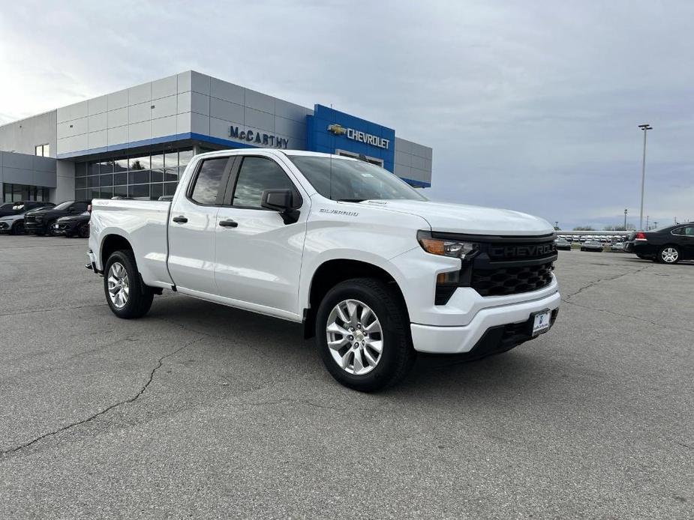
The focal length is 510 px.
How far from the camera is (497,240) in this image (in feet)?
12.1

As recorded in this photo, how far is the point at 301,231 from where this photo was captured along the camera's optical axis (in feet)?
13.9

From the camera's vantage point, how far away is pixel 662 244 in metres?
17.8

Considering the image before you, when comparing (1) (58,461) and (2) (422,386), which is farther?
(2) (422,386)

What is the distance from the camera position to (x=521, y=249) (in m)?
3.85

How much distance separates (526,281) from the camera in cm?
397

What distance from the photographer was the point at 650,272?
14500mm

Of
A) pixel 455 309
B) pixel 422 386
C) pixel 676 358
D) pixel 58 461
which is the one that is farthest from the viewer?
pixel 676 358

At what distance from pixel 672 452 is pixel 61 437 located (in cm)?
367

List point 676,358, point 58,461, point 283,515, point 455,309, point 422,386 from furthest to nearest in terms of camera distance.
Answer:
point 676,358, point 422,386, point 455,309, point 58,461, point 283,515

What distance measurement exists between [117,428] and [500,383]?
9.53ft

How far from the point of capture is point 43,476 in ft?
8.57

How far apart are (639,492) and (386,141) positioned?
128 ft

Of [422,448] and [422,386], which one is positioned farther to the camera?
[422,386]

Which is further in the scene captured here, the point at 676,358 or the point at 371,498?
the point at 676,358

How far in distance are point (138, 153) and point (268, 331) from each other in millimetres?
30210

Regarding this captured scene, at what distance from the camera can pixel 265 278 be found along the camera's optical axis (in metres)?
4.50

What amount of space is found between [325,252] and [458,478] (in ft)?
6.37

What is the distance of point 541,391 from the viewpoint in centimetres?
406

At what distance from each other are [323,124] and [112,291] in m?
28.8

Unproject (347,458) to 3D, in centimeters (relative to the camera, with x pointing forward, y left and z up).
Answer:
(288, 0, -113)

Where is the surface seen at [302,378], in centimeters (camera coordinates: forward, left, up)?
(420, 37, -98)

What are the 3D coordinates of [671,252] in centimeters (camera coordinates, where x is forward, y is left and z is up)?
(1777, -1133, 28)
